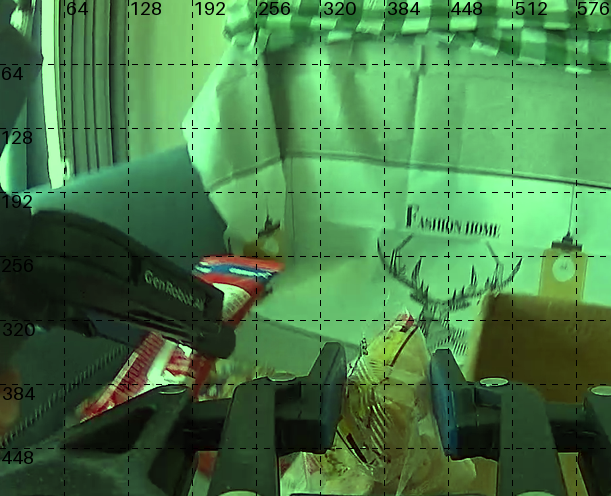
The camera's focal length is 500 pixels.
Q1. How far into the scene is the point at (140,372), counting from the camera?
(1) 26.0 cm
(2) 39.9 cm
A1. (1)

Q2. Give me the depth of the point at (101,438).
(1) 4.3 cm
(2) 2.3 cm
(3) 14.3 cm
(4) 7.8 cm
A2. (4)

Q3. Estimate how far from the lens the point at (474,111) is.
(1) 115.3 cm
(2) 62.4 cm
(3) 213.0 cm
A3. (2)

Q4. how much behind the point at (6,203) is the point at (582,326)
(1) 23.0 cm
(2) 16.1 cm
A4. (1)

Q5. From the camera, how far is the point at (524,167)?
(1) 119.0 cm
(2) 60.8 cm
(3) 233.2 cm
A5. (2)

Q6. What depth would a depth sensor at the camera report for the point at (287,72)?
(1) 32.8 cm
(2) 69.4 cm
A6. (2)

